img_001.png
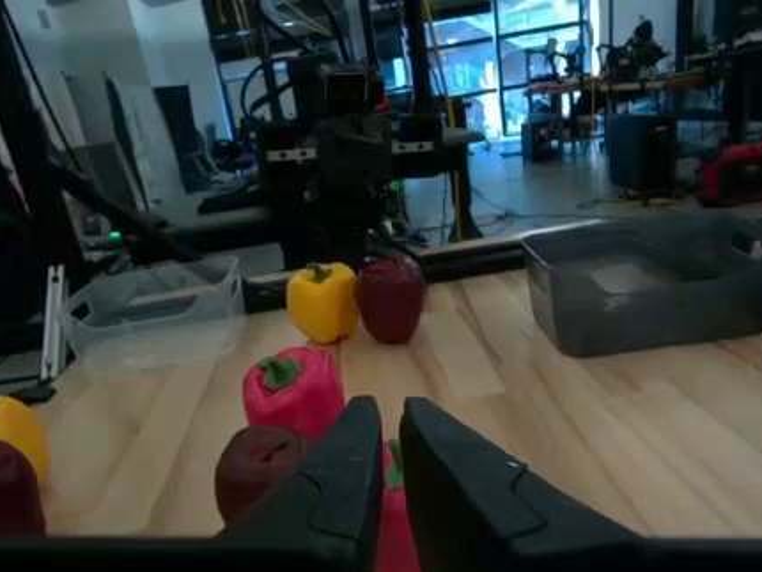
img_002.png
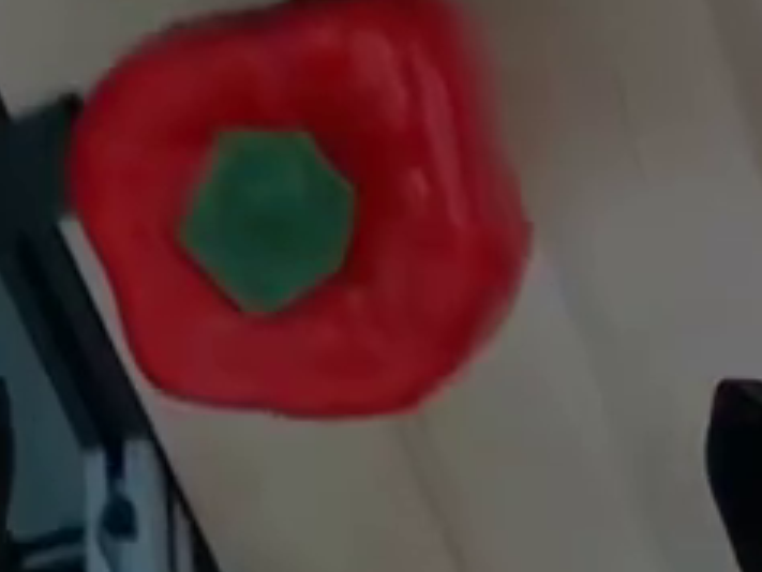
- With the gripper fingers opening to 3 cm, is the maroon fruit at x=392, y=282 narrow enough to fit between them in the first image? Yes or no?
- no
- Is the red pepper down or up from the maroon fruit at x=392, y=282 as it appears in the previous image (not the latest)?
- down
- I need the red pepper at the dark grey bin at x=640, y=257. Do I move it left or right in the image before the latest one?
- right
